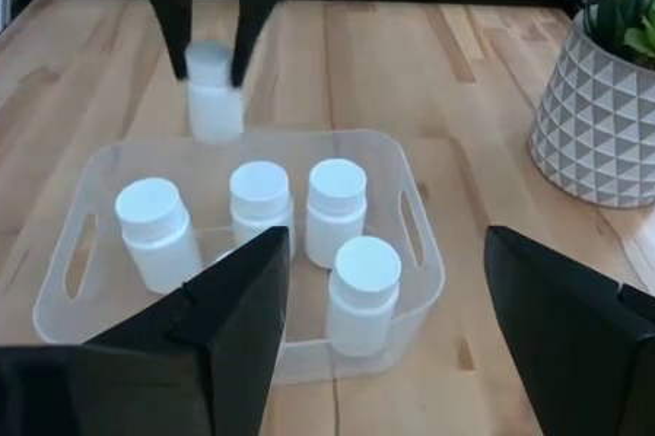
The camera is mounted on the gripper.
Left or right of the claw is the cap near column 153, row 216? Left.
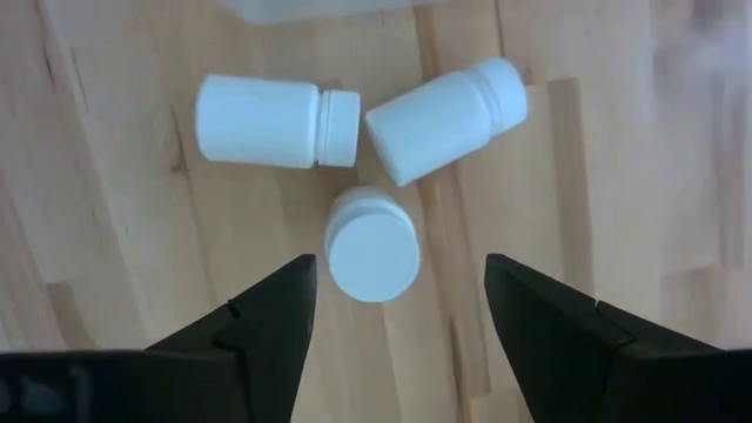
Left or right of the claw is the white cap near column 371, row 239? Left.
